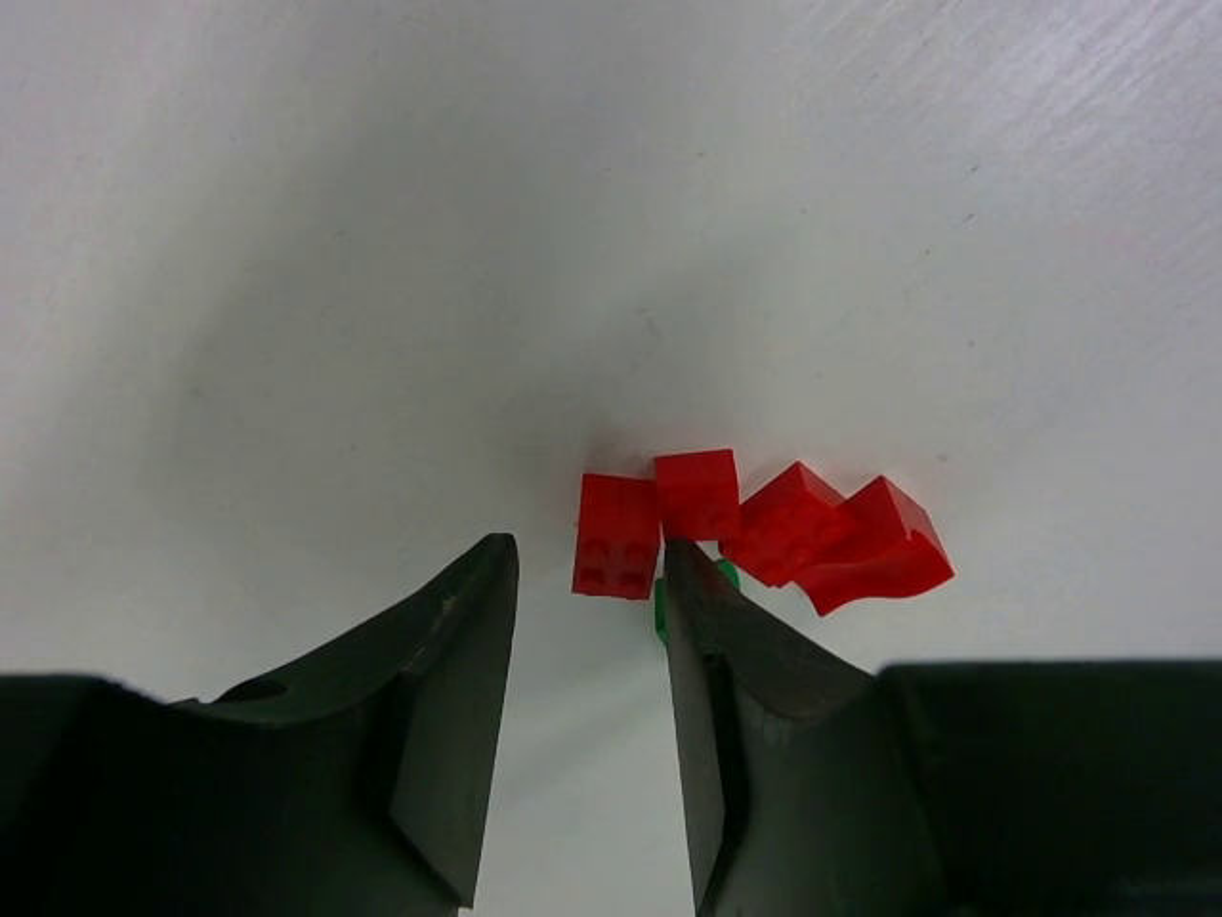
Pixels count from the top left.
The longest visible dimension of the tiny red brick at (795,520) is 2.5 centimeters.
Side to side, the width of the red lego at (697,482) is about 1.6 centimeters.
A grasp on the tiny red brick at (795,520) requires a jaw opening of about 1.8 centimeters.
